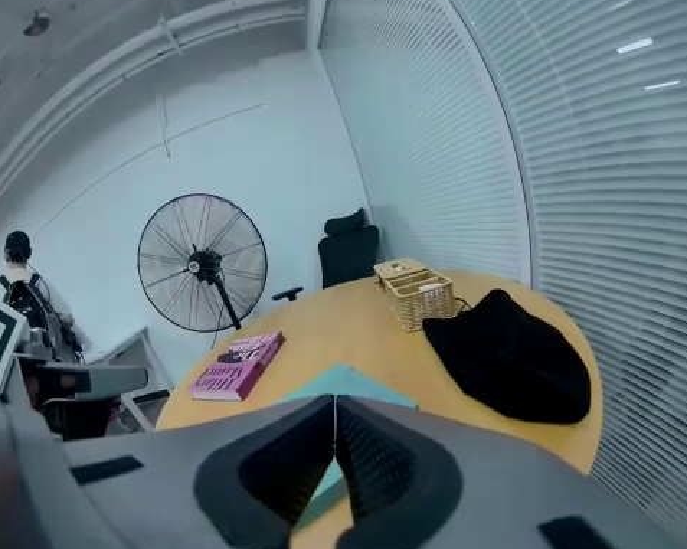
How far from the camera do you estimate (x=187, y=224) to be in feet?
3.259

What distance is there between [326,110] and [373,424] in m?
1.873

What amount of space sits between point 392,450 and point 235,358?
537 millimetres

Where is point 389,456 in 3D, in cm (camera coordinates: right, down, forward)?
(1.7, 6.4, 6.3)

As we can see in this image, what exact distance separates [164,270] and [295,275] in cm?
90.0

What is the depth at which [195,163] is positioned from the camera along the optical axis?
4.538ft

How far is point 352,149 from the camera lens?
1434 millimetres

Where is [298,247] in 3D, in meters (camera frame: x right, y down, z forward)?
(-0.338, -0.208, 1.625)

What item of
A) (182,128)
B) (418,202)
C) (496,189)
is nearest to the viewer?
(496,189)

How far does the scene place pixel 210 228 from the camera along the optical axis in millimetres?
1031

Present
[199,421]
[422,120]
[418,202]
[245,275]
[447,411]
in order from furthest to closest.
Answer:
[245,275], [418,202], [422,120], [199,421], [447,411]

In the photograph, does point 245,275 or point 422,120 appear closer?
point 422,120

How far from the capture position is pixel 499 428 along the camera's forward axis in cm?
19.1

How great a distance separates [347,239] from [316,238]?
0.897ft

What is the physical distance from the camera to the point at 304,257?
1647 millimetres

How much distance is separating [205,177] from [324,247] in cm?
106.4

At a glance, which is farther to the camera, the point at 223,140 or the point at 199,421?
the point at 223,140

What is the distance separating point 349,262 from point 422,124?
3.132ft

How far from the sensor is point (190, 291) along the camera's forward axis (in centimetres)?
105.7

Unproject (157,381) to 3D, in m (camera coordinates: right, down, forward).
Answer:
(-1.747, 0.987, 1.537)

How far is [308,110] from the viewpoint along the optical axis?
56.19 inches

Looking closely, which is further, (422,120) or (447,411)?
(422,120)

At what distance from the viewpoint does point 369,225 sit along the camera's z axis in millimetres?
1427
